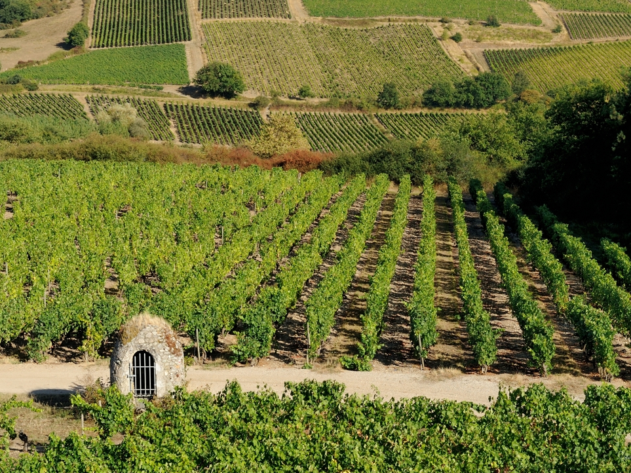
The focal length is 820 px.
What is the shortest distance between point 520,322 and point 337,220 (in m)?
15.5

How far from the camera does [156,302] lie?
24544 millimetres

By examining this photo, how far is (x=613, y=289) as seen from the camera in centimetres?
2709

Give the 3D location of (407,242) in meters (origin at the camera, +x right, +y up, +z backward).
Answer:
(4.46, -0.30, -39.74)

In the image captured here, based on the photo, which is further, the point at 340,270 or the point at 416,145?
the point at 416,145

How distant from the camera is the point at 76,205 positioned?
39.1 metres

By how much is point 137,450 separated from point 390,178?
46407mm

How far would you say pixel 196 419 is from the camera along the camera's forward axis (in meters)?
17.1

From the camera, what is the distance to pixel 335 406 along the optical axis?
17.8 metres

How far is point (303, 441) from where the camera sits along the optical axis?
52.2 feet

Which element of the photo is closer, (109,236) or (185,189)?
(109,236)

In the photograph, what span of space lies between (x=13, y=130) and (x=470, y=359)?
51.7 m

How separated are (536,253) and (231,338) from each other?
1361cm

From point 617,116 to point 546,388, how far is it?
2626 centimetres

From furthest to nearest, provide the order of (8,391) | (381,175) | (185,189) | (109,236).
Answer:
(381,175), (185,189), (109,236), (8,391)

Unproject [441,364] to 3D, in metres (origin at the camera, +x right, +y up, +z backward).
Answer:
(3.64, -3.71, -23.83)

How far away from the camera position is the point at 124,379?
1948cm

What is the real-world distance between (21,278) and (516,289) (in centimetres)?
1669

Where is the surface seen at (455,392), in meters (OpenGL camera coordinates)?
(3.64, -4.08, -21.52)

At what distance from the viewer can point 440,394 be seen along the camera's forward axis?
21.3 m

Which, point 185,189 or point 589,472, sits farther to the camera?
point 185,189

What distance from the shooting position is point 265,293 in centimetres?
2593

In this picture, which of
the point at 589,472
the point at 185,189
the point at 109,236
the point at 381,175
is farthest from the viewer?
the point at 381,175
